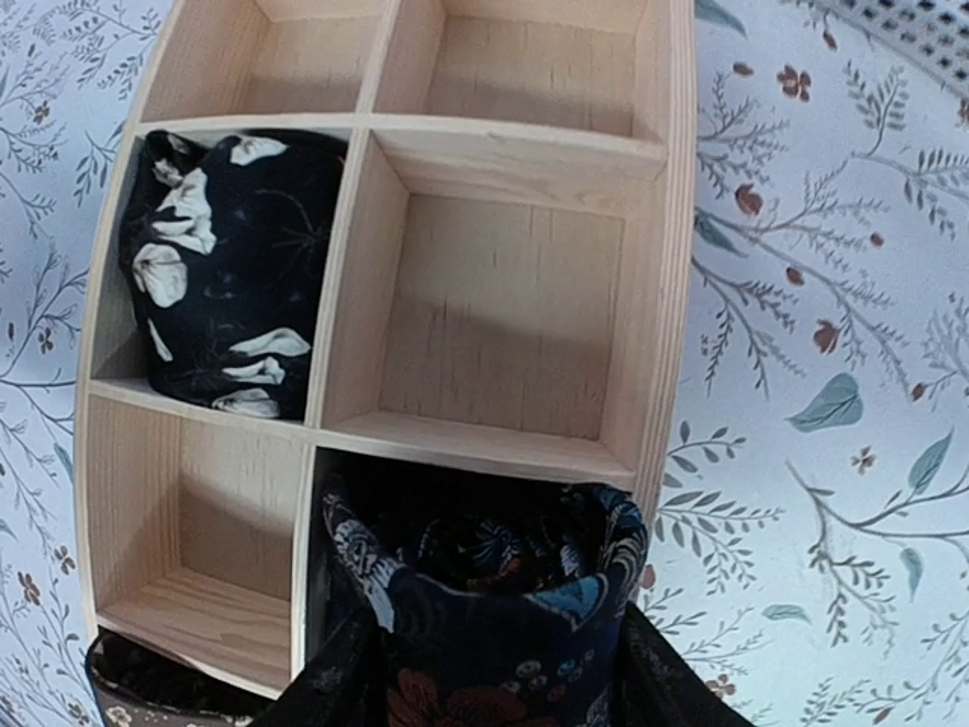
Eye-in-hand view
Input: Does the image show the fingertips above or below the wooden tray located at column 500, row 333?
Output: below
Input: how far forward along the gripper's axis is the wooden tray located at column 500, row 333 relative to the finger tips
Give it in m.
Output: approx. 0.087 metres
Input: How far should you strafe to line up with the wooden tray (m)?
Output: 0.003 metres to the right
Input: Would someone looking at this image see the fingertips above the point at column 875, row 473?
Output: no
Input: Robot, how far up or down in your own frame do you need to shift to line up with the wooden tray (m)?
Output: 0.026 metres up
